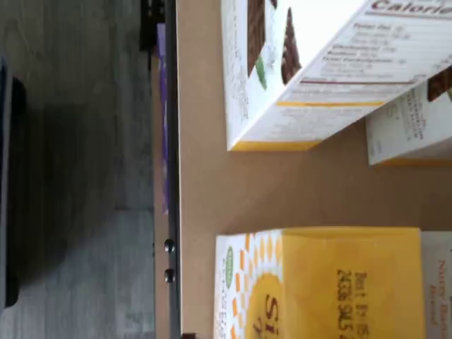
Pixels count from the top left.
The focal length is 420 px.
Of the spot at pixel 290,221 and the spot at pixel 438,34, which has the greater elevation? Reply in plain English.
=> Of the spot at pixel 290,221 and the spot at pixel 438,34, the spot at pixel 438,34 is higher.
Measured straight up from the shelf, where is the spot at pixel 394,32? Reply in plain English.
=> Relative to the shelf, the height of the spot at pixel 394,32 is 15.5 centimetres.
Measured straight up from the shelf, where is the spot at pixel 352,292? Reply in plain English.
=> Relative to the shelf, the height of the spot at pixel 352,292 is 13.8 centimetres.
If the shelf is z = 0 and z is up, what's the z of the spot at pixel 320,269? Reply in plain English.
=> Relative to the shelf, the height of the spot at pixel 320,269 is 13.7 centimetres.
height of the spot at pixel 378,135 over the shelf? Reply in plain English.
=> The spot at pixel 378,135 is 1.5 centimetres above the shelf.
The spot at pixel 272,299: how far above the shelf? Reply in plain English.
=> Measured up from the shelf, the spot at pixel 272,299 is at 12.5 centimetres.
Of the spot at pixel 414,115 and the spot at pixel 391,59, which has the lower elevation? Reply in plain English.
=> Of the spot at pixel 414,115 and the spot at pixel 391,59, the spot at pixel 414,115 is lower.
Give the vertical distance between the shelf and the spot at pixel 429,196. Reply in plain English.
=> Measured up from the shelf, the spot at pixel 429,196 is at 0.0 centimetres.
